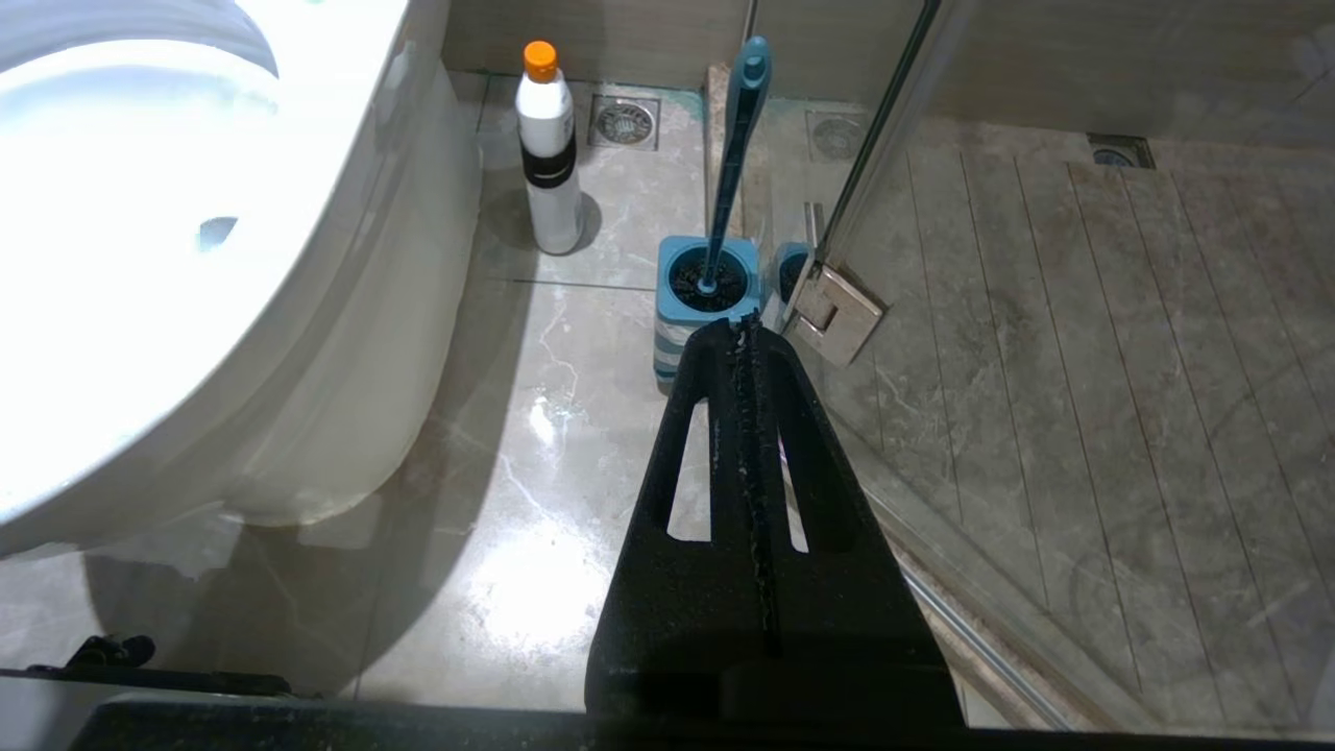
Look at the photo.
Depth reading at the cleaner at (544, 105)? The estimated depth of the cleaner at (544, 105) from the camera is 25.6 inches.
Does the square floor drain at (623, 118) measure less than 2 inches from side to side? Return a boolean. False
Compute the depth of the toilet bowl in camera coordinates. The camera is separated from the toilet bowl by 13.1 inches.
Width across the cleaner at (544, 105), please. A gripper closing on the cleaner at (544, 105) needs an opening of about 2.2 inches.
